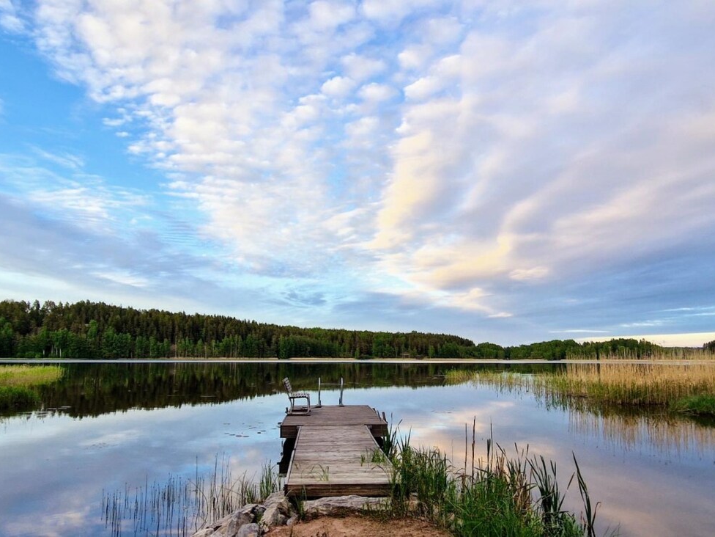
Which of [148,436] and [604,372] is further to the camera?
[604,372]

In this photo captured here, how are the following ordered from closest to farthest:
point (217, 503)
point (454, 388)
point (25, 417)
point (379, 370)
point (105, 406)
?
point (217, 503) → point (25, 417) → point (105, 406) → point (454, 388) → point (379, 370)

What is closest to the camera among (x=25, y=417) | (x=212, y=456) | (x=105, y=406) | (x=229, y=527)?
(x=229, y=527)

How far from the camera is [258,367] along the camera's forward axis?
78066mm

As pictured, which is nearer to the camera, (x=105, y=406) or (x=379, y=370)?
(x=105, y=406)

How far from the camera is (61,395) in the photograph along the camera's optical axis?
1170 inches

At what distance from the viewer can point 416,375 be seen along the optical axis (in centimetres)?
5731

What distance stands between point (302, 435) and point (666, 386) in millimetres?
21706

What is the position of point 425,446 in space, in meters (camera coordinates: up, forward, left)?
(-6.09, 16.60, -2.28)

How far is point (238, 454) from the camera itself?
50.1 ft

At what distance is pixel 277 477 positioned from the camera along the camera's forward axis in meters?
12.3

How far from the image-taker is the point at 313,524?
722 cm

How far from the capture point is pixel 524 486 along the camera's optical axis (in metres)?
8.11

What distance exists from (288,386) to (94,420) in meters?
10.2

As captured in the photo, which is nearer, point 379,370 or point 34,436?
point 34,436

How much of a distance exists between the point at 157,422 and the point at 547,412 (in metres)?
19.6

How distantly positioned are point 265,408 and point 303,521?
20.4 metres

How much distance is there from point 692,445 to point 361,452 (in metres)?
12.8

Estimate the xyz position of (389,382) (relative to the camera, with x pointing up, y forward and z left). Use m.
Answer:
(-10.96, 46.35, -2.97)

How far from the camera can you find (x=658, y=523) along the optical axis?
1017 cm

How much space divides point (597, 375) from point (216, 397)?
78.6 ft

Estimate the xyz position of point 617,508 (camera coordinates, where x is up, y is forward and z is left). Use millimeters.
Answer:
(-5326, 11040, -5759)

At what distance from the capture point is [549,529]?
24.3ft
